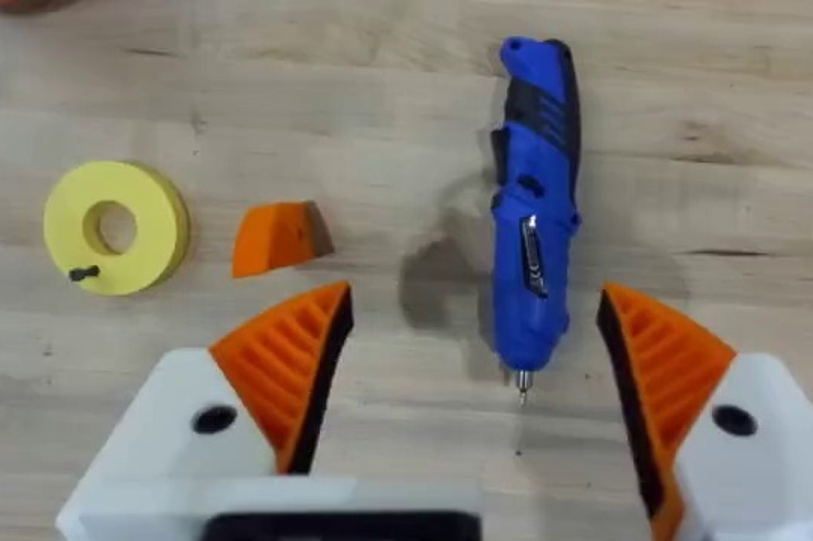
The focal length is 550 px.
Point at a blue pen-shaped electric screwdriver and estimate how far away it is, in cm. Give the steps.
Position in the image: (534, 211)
Edges: (535, 39), (535, 371)
Apparent size = 371 - 39 = 332 px
True size ≈ 20.1 cm
Depth = focal length · true size / apparent size = 550 · 20.1 / 332 = 33.3 cm
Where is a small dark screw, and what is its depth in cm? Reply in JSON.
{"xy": [83, 273], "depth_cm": 35.3}
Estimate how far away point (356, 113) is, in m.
0.367
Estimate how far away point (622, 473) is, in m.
0.386
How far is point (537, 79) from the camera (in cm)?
32.8
